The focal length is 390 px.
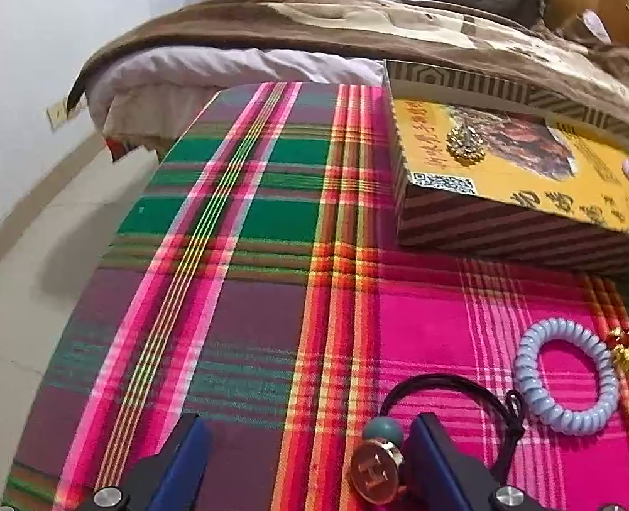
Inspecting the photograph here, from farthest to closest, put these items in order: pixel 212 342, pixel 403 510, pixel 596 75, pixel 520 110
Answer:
pixel 596 75 > pixel 520 110 > pixel 212 342 > pixel 403 510

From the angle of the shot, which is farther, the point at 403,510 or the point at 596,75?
the point at 596,75

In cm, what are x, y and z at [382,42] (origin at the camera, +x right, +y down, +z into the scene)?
(13.3, -42.8, 67.6)

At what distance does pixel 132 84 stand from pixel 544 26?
6.877 ft

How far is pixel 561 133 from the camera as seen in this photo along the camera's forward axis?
0.31 m

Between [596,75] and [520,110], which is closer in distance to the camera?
[520,110]

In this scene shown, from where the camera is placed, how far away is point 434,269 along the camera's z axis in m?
0.17

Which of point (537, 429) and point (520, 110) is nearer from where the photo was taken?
point (537, 429)

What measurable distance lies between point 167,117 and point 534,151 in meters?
0.59

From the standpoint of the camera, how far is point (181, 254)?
0.18 m

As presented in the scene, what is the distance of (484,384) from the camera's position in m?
0.13

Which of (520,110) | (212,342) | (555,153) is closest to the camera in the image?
(212,342)

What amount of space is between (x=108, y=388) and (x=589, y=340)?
0.20 metres

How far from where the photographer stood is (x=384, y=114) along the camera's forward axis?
1.007 feet

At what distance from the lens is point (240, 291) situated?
16.2cm

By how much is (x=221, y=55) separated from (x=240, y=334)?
59.3 centimetres

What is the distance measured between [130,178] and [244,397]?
128.0cm

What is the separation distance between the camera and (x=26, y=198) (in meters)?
1.04

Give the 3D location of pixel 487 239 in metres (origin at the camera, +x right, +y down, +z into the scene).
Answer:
(0.082, -0.010, 0.171)

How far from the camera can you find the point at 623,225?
207 mm

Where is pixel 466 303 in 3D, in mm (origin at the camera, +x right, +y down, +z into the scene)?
(66, 20, 159)

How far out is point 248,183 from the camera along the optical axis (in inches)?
8.84

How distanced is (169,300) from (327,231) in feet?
0.27
